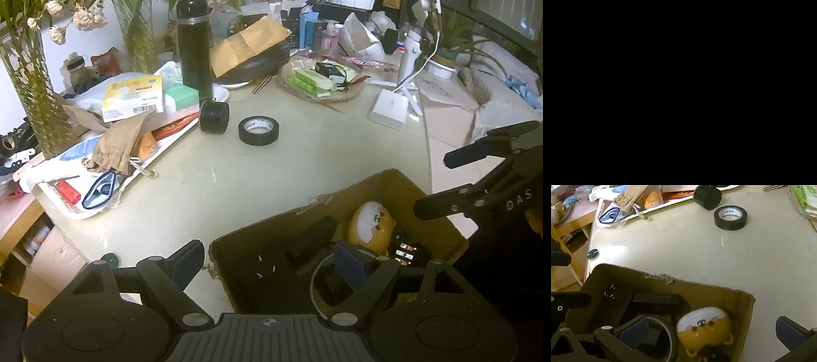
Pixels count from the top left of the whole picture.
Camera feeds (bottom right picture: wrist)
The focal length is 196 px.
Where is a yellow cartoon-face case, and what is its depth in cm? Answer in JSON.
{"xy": [705, 330], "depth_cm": 22.3}
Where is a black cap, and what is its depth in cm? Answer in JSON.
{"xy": [707, 195], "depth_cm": 42.1}
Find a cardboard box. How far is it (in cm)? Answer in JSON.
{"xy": [710, 287], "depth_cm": 23.0}
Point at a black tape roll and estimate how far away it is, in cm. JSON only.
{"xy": [730, 217], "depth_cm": 43.2}
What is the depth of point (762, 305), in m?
0.293
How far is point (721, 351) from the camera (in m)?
0.225
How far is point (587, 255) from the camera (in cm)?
38.6
